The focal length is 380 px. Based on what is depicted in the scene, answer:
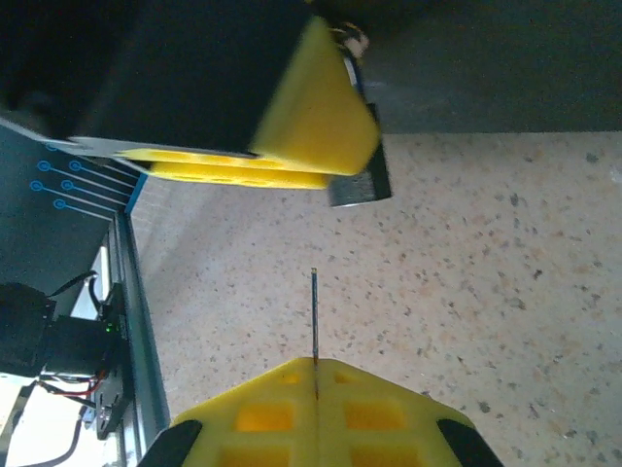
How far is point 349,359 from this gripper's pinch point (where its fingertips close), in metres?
0.090

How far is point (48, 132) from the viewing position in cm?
7.7

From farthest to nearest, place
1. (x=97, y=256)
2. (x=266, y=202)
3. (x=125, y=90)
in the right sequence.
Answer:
(x=97, y=256) → (x=266, y=202) → (x=125, y=90)

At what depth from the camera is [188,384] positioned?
29.2 cm

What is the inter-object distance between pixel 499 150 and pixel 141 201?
53.6 cm

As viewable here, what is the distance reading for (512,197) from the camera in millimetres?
142

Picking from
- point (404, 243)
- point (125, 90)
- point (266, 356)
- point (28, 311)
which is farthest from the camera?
point (28, 311)

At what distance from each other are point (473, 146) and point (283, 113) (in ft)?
0.363

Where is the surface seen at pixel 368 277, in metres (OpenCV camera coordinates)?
(0.027, 0.020, 0.185)

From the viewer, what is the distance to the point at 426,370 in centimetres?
14.8

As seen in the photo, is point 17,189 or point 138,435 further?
point 17,189

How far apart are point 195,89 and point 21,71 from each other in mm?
32

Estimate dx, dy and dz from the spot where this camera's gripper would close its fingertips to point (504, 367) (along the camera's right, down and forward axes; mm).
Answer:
(63, 9, 34)

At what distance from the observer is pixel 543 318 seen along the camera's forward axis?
0.122 metres

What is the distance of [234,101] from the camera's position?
0.251ft

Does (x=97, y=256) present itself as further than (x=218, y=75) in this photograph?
Yes

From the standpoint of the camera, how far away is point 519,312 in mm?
128

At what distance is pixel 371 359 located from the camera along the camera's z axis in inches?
6.65

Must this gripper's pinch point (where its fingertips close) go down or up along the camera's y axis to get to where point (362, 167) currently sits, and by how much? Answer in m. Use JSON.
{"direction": "up", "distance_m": 0.054}

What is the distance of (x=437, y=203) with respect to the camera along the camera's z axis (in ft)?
0.546

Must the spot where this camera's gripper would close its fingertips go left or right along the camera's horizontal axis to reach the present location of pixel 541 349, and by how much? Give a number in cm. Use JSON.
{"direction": "right", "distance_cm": 7.2}

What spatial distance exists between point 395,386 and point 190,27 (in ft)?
0.264

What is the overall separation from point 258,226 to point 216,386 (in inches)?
4.54

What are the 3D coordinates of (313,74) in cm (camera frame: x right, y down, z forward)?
(0.0, -3.6, 8.3)

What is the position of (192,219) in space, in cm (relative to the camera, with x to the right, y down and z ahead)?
(-12.1, -1.8, 38.7)

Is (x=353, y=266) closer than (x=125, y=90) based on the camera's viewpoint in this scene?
No
